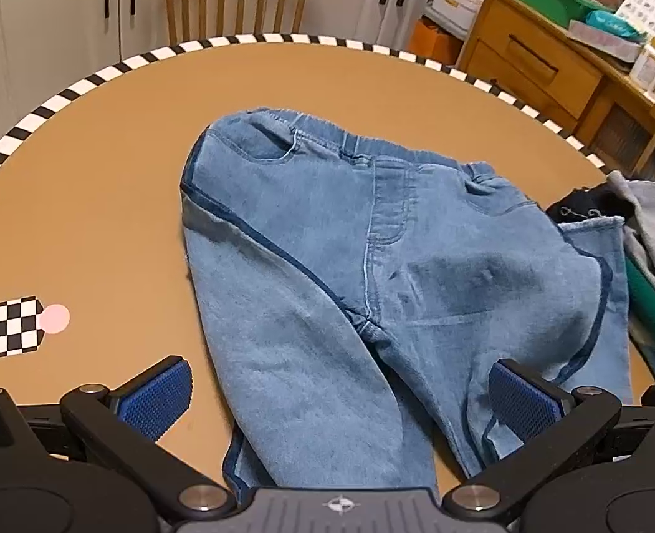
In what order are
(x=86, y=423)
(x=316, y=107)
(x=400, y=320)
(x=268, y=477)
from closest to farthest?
(x=86, y=423) < (x=268, y=477) < (x=400, y=320) < (x=316, y=107)

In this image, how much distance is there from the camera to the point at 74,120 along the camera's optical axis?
47.4cm

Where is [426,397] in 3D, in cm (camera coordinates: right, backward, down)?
(6.8, -31.6, 9.1)

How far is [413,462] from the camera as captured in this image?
0.306 metres

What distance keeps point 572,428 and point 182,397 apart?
0.102m

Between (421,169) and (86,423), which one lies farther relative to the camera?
(421,169)

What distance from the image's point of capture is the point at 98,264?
368mm

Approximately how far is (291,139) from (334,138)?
48 millimetres

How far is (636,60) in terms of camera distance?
82.8cm

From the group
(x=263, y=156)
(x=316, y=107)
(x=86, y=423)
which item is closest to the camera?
(x=86, y=423)

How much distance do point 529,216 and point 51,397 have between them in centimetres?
45.0

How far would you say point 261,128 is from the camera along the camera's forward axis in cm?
46.1

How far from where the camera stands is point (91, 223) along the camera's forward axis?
39.2 cm

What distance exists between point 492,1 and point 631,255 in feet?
3.216

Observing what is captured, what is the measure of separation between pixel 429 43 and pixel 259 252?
1279mm

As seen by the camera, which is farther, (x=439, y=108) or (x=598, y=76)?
(x=598, y=76)

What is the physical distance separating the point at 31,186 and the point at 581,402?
0.484 meters

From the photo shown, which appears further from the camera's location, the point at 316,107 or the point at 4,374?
the point at 316,107

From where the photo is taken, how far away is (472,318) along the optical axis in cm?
36.1

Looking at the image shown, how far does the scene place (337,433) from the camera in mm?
300

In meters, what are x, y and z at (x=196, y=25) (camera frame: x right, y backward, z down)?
(-0.365, -1.142, -0.656)

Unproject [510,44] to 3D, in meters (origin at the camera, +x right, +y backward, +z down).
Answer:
(0.485, -1.095, -0.591)

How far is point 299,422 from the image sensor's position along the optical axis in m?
0.300
